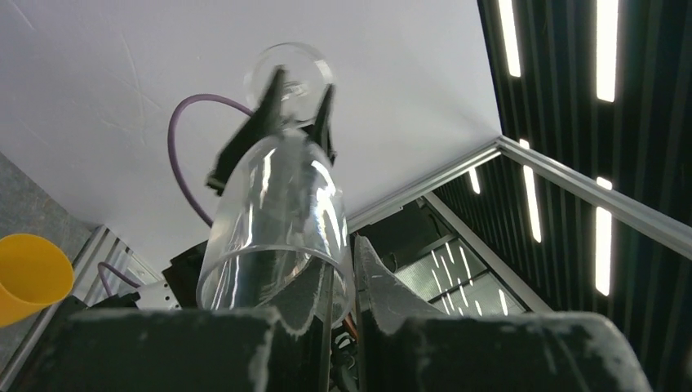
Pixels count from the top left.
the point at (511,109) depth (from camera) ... 274.4 cm
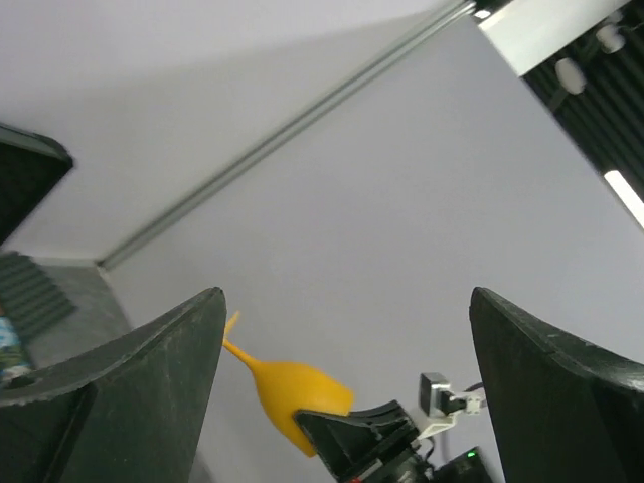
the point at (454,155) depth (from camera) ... 82.4 cm
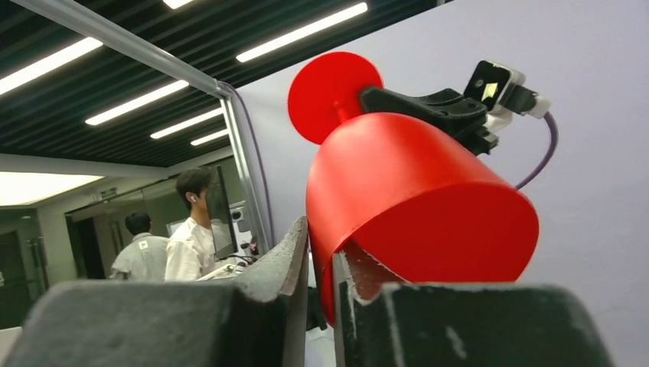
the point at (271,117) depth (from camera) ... 91.0 cm
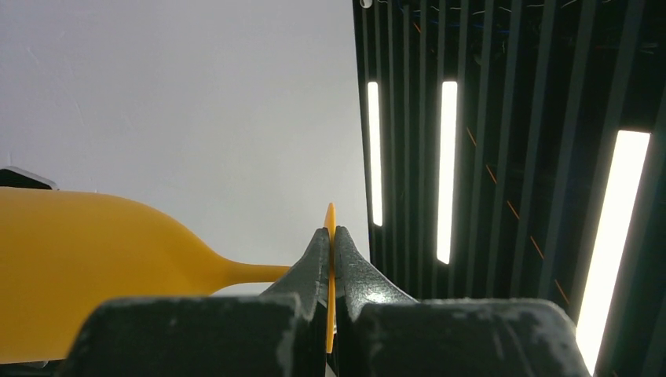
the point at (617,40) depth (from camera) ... 127.4 cm
